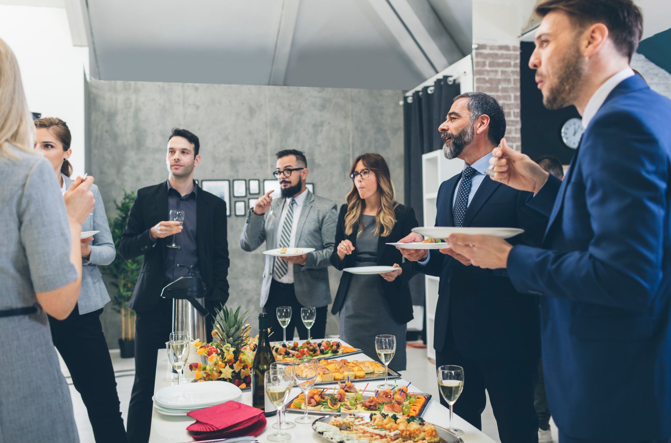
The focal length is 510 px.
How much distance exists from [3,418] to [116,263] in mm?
4488

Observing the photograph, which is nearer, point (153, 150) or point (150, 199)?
point (150, 199)

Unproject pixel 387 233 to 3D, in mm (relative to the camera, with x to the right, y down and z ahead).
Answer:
(307, 72, 3035)

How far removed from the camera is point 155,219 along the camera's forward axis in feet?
9.91

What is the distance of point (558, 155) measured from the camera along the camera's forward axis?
5.17 metres

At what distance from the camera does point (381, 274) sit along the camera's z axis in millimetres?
2945

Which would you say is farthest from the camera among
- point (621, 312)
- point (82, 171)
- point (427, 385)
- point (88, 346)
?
point (82, 171)

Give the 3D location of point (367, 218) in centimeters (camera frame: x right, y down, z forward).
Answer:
(20, -2, 316)

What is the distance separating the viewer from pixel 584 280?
3.46 feet

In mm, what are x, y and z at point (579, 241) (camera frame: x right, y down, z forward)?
(549, 46, 1153)

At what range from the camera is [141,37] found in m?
5.89

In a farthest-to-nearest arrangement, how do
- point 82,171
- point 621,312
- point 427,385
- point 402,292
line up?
1. point 82,171
2. point 427,385
3. point 402,292
4. point 621,312

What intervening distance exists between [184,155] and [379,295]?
4.63ft

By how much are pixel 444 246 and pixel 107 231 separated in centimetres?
177

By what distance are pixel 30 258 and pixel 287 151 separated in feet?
8.30

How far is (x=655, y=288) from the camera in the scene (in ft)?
3.40

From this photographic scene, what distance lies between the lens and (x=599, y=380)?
1087 millimetres

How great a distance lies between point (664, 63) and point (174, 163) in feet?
16.1

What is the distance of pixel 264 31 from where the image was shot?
19.8ft

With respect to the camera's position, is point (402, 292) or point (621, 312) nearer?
point (621, 312)

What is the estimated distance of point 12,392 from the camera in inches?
44.9

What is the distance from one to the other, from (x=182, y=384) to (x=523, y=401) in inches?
46.5

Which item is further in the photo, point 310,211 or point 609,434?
point 310,211
